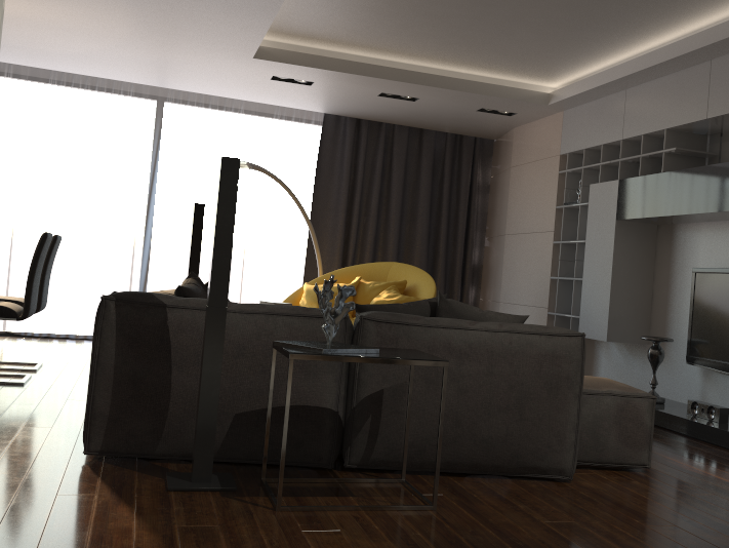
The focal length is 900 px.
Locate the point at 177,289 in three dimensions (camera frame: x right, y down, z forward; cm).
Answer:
(-88, 7, 445)

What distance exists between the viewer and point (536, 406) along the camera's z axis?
3.97m

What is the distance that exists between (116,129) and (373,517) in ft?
22.8

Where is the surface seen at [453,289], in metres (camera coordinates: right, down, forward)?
(1.01, 0.18, 10.12)

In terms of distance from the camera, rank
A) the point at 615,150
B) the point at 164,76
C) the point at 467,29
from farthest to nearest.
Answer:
the point at 164,76
the point at 615,150
the point at 467,29

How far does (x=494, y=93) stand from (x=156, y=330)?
4694 millimetres

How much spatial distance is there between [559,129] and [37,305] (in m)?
4.58

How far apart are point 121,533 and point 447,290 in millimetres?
7492

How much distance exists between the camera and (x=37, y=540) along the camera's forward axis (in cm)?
280

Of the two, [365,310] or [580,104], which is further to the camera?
[580,104]

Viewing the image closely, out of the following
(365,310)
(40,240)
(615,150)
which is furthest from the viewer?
(615,150)

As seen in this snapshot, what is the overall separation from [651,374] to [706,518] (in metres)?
3.56

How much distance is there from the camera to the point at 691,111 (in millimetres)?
6005

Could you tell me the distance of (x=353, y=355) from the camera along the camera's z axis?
3.32 metres

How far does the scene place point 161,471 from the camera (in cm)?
378

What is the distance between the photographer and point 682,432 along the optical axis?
5.66 m

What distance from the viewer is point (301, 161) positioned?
9864 mm

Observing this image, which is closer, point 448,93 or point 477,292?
point 448,93

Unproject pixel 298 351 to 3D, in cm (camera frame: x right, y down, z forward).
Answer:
(-23, 28, 332)

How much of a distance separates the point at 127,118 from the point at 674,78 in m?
5.51

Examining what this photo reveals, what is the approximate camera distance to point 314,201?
9.55 meters

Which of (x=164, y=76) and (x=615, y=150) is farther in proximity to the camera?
(x=164, y=76)

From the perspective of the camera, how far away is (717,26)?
542 cm
